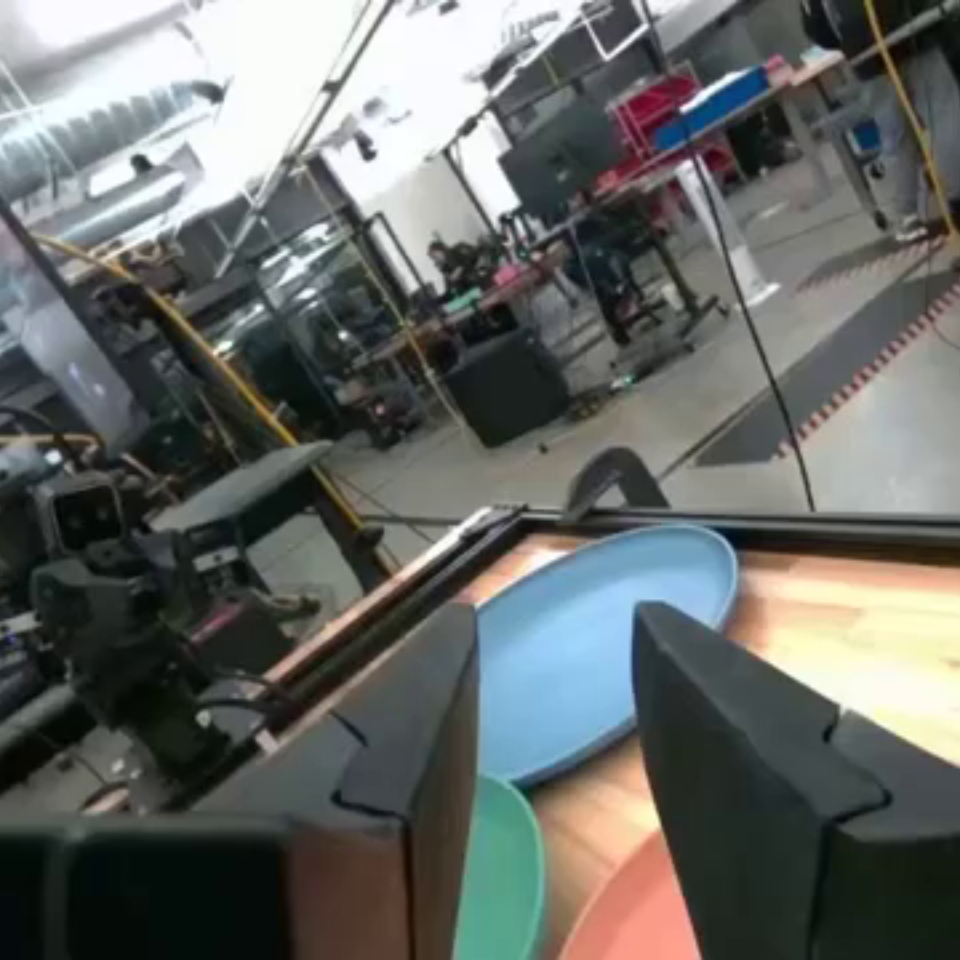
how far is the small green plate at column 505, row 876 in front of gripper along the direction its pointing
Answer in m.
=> 0.217
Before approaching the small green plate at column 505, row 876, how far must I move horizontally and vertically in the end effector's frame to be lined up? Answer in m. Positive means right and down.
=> (-0.004, 0.258)
